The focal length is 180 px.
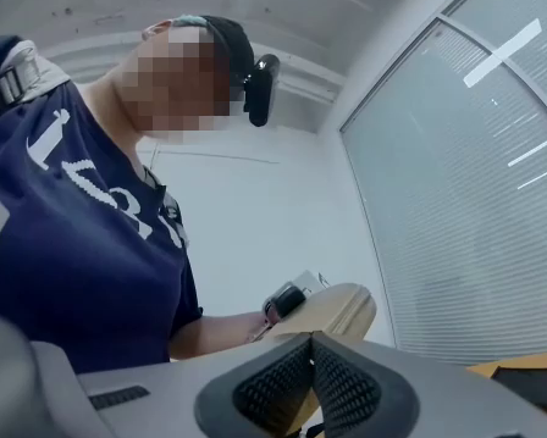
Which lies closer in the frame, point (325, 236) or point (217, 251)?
point (217, 251)

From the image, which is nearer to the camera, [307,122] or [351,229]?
[351,229]

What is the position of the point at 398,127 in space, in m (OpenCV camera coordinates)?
(0.667, -0.538, 0.837)

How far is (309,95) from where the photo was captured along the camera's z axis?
55.96 inches

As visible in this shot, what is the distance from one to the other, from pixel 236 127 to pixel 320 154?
0.748 metres

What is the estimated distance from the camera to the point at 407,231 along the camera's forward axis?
0.773m

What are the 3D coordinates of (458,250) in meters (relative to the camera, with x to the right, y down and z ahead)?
(0.749, 0.111, 0.514)

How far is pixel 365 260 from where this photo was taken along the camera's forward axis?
3.325 ft

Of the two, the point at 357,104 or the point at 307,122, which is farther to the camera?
the point at 307,122

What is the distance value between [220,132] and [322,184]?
910mm

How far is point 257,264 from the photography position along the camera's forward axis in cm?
103.1

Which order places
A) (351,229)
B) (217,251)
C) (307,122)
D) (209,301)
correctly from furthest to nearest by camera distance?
1. (307,122)
2. (351,229)
3. (217,251)
4. (209,301)

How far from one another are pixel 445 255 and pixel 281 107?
188.3 cm

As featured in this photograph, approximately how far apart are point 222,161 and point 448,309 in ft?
5.119

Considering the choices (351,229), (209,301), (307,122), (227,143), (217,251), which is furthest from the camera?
(307,122)

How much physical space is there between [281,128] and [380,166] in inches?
38.80

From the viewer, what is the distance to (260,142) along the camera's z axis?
1.472 meters

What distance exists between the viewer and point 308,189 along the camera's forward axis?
135.6 cm

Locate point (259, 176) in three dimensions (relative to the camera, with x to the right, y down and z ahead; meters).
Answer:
(-0.102, -0.300, 1.311)

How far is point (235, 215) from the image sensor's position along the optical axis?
3.728ft

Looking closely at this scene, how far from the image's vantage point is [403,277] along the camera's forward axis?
30.13 inches

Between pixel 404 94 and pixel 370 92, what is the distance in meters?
0.292

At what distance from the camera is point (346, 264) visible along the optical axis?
3.770 ft
